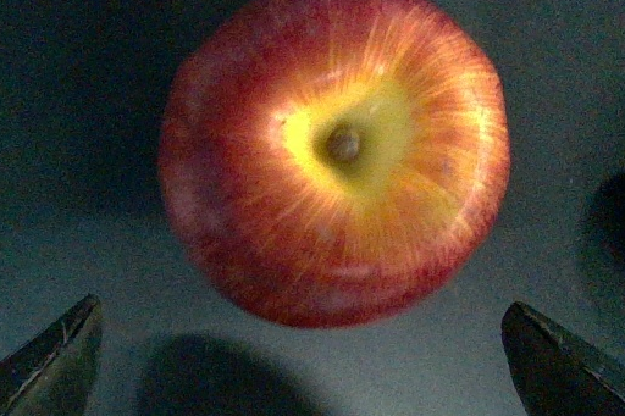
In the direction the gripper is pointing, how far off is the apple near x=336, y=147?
1.1 cm
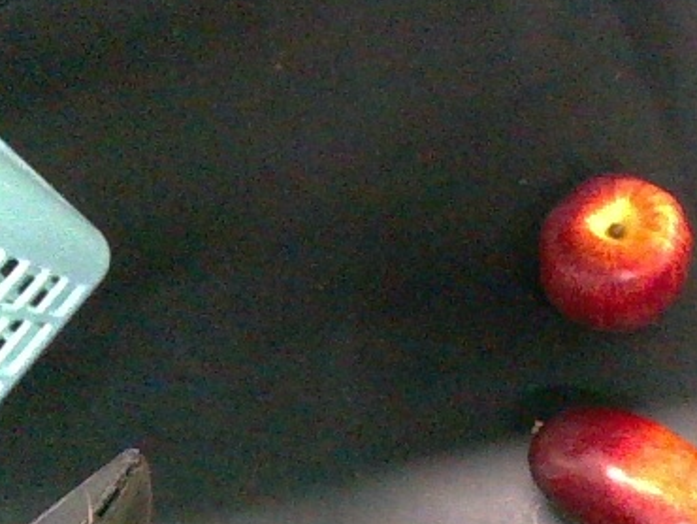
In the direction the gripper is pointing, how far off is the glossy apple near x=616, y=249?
27.0 cm
